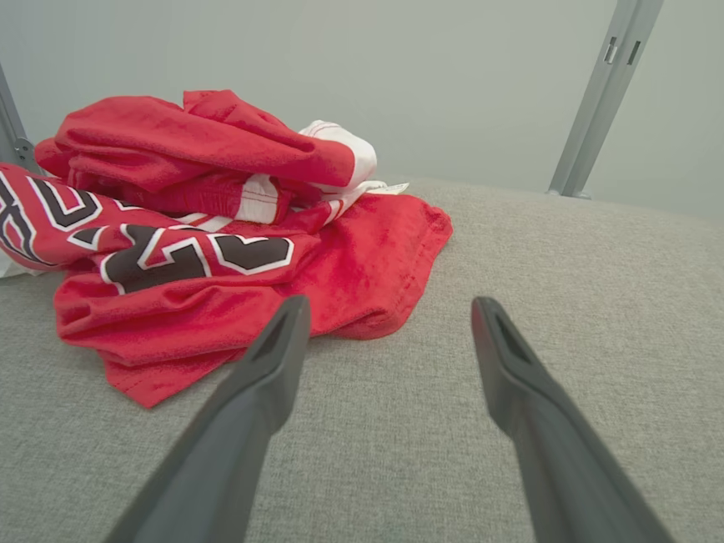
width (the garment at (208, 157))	6.6 cm
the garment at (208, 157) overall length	17.6 cm
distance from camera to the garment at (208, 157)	20.8 cm
